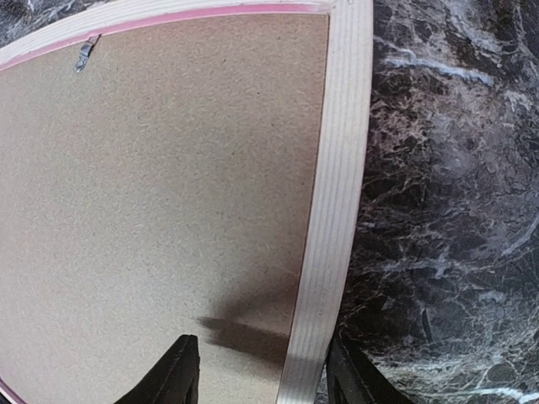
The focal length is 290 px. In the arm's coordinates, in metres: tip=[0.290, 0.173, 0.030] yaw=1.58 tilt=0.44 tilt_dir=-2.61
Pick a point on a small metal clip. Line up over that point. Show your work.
Small metal clip: pixel (88, 45)
Going straight down, the gripper lands at: (271, 329)
Error right in the picture ≈ -0.097 m
Error up in the picture ≈ 0.135 m
Picture right, in the arm's axes = (cos(yaw), sin(yaw)) = (cos(1.58), sin(1.58)) = (-0.009, 1.000)
Picture up, in the arm's axes = (-sin(yaw), cos(yaw)) = (-1.000, -0.009)
Move = error right × picture right + error up × picture up = -0.097 × (-0.009, 1.000) + 0.135 × (-1.000, -0.009) = (-0.134, -0.098) m
New position = tip + move = (0.290, 0.173) + (-0.134, -0.098) = (0.156, 0.075) m
Length of the move = √((-0.134)² + (-0.098)²) = 0.166 m
Lined up before the move (within 0.02 m)? 0.166 ≥ 0.02, so no
